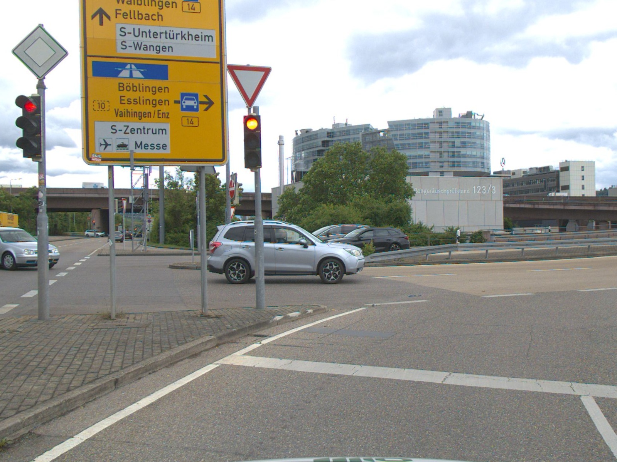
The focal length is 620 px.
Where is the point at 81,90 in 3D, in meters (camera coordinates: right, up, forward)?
(-3.51, 2.08, 9.75)

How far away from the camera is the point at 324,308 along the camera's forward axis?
37.9 ft

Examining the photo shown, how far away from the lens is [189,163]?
10.2 meters

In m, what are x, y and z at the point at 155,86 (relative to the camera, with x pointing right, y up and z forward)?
(-2.46, 2.22, 10.12)

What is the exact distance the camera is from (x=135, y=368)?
6.25m

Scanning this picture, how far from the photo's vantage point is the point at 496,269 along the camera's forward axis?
22.2 m

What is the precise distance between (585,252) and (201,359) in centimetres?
2593

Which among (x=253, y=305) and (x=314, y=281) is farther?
(x=314, y=281)

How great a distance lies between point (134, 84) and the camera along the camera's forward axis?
9999 millimetres

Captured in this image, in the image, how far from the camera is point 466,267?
23.5 meters

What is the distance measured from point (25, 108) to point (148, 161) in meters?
1.91

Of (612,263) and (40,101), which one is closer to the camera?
(40,101)

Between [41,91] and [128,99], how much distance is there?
1274mm

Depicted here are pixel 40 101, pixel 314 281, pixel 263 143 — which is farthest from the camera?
pixel 314 281

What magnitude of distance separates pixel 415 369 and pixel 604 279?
43.7 feet

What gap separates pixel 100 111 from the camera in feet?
32.4

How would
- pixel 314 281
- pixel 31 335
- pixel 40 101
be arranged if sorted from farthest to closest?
1. pixel 314 281
2. pixel 40 101
3. pixel 31 335

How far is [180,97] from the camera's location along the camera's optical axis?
10162 millimetres

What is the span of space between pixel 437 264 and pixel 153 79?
1723cm

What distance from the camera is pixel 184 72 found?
33.4ft

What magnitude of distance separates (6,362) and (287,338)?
3505 mm

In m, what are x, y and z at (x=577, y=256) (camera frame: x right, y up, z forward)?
(12.37, -1.15, 28.24)

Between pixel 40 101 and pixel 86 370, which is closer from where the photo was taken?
pixel 86 370
